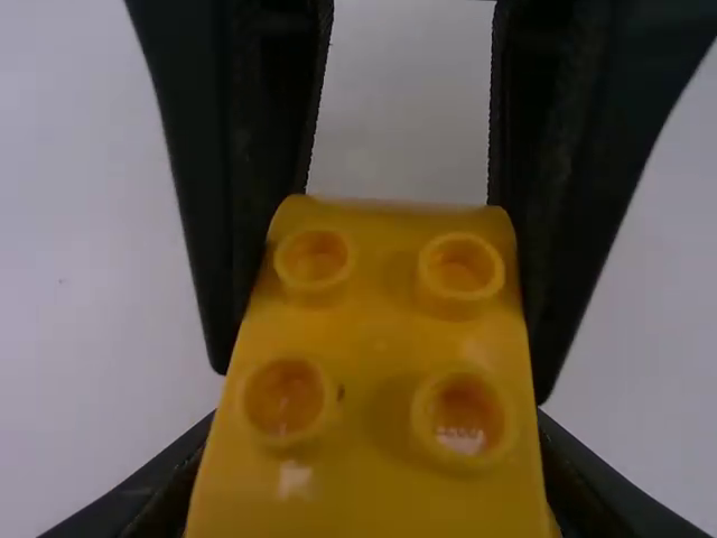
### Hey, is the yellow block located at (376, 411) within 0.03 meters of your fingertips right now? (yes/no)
No

